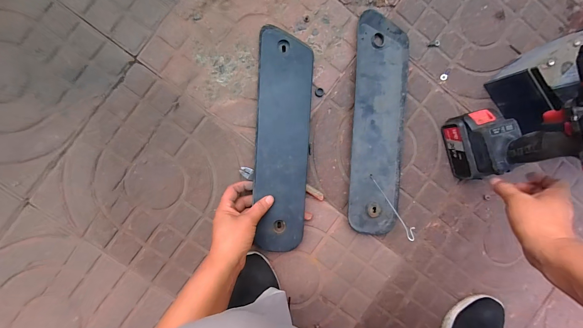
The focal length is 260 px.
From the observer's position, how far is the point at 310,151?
18.13 inches

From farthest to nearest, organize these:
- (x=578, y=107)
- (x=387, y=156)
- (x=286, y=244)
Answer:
(x=387, y=156) → (x=286, y=244) → (x=578, y=107)

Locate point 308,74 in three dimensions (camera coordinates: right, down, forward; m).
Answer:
(0.029, -0.151, 0.431)

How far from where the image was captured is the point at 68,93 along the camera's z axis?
432mm

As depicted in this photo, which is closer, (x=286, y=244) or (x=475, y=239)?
(x=286, y=244)

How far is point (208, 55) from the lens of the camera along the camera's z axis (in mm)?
442

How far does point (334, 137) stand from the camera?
0.461m

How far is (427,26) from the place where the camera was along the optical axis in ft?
1.552

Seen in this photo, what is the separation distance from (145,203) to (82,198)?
0.100 metres

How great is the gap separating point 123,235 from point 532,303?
0.789 metres

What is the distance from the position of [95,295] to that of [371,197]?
50.7cm

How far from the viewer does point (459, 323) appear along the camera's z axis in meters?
0.467

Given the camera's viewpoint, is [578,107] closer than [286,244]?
Yes

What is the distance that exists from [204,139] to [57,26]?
12.13 inches

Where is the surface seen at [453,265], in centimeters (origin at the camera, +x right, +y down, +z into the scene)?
(31.4, 19.6, 49.5)

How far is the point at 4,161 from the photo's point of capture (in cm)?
40.9

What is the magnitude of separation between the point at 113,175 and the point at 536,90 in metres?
0.701

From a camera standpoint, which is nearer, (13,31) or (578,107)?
(578,107)

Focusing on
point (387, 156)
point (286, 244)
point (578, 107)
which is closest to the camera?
point (578, 107)

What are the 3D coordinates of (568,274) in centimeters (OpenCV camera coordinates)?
(28.6, 11.5, 26.4)

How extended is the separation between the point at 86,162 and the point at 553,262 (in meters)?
0.652

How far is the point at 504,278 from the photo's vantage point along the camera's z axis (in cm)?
50.2

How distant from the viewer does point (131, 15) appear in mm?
435
